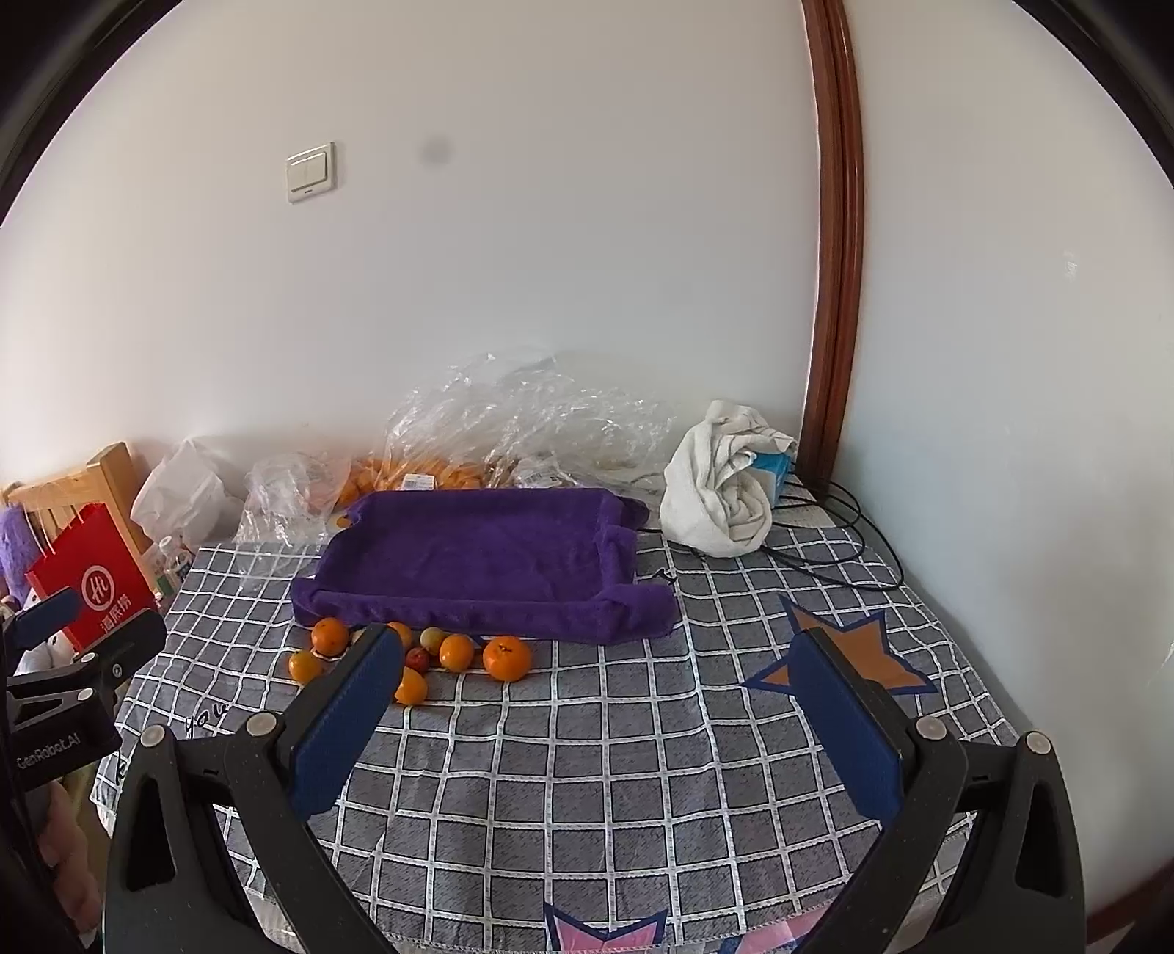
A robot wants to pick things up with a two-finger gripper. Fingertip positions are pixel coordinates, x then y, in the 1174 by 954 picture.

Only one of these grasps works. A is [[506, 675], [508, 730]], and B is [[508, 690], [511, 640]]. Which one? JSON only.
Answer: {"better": "B", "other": "finger_hits_object"}

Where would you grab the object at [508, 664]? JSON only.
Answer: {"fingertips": [[470, 682], [548, 647]]}

